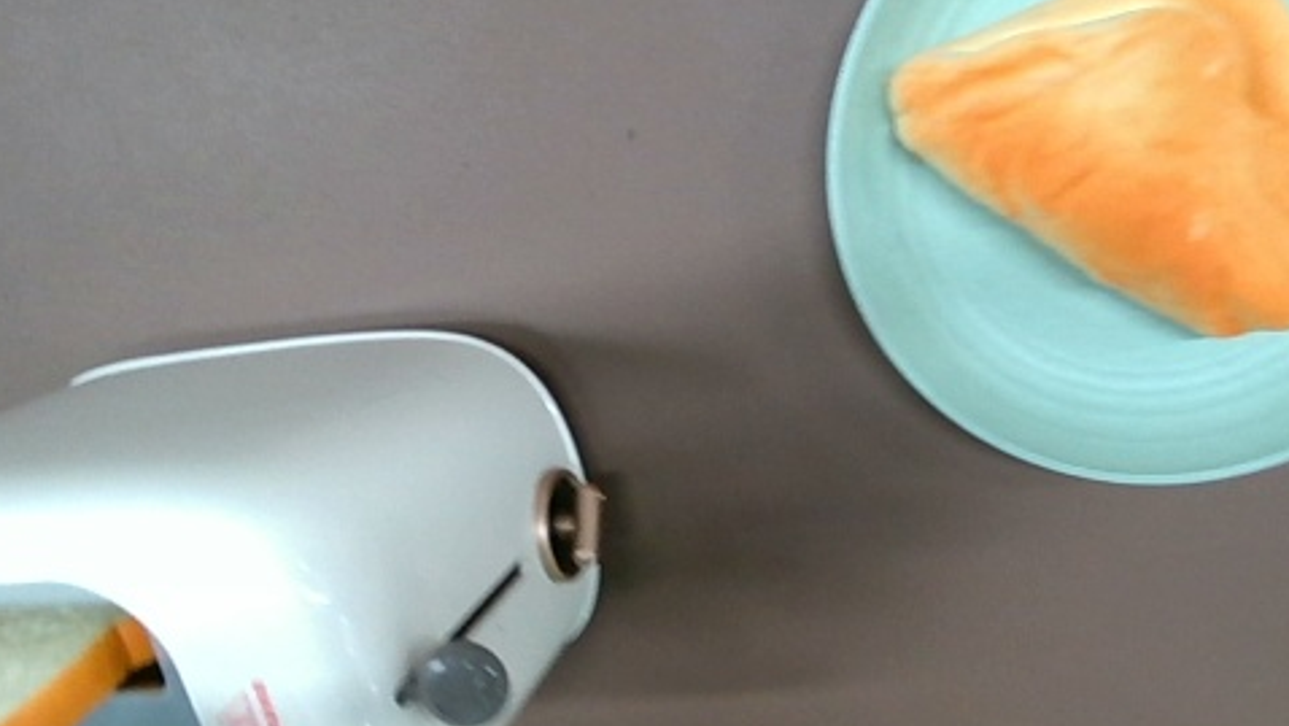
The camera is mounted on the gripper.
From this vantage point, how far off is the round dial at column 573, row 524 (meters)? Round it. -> It's 0.36 meters away.
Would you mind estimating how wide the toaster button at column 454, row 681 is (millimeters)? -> 23 millimeters, roughly.
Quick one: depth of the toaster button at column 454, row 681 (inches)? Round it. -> Estimated at 10 inches.
